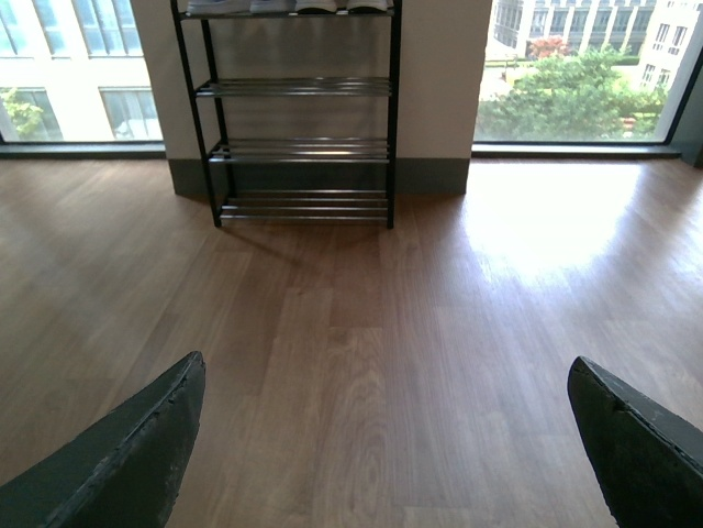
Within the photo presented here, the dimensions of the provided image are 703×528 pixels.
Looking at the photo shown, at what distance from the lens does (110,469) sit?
0.065 meters

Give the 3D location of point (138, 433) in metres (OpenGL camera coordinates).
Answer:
(-0.035, -0.027, -0.072)

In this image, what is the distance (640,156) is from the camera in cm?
165.1

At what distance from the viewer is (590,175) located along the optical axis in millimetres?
1511

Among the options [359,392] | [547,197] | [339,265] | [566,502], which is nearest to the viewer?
[566,502]

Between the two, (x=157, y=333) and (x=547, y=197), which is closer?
(x=157, y=333)

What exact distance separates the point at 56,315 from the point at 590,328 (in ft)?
3.660

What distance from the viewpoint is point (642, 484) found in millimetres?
77

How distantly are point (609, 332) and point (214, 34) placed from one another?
1.173 metres

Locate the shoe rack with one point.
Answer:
(302, 114)

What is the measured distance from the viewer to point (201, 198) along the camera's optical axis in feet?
4.570

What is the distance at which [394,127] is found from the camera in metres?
1.142

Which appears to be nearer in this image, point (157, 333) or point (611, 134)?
point (157, 333)

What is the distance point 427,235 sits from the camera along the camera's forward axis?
1.194 metres

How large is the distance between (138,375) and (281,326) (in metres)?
0.277

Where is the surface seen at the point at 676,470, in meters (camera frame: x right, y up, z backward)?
(0.052, -0.032, -0.069)

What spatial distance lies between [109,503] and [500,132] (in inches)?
70.39

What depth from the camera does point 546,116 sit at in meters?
1.620
